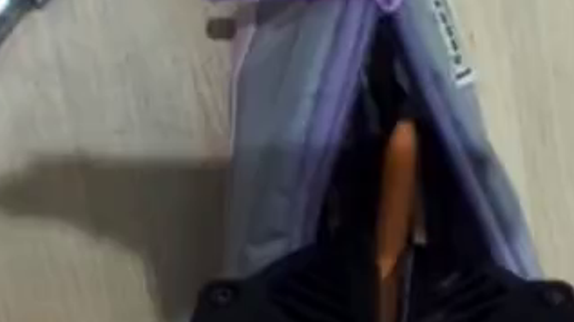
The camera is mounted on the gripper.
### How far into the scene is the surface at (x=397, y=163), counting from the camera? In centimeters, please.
Somewhere near 19.4 centimeters.

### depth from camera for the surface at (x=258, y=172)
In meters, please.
0.205 meters.

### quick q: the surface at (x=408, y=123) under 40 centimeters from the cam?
yep

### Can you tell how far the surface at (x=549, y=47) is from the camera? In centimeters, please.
29.3 centimeters, roughly.

